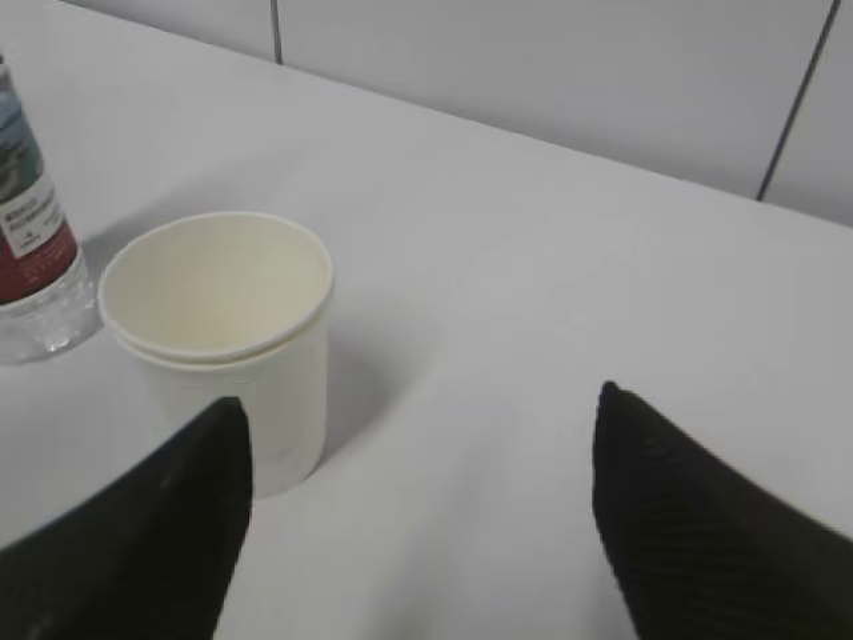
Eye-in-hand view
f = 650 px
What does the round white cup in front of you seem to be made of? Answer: It seems to be made of paper.
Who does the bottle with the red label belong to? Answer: I can't tell from the photo who owns the bottle.
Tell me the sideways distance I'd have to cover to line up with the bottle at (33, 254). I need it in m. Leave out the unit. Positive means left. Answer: +0.156
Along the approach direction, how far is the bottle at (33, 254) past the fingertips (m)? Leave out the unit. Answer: 0.156
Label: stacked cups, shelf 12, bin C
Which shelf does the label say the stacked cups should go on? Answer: The label says they should go on shelf 12.
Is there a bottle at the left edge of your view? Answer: Yes, there is.
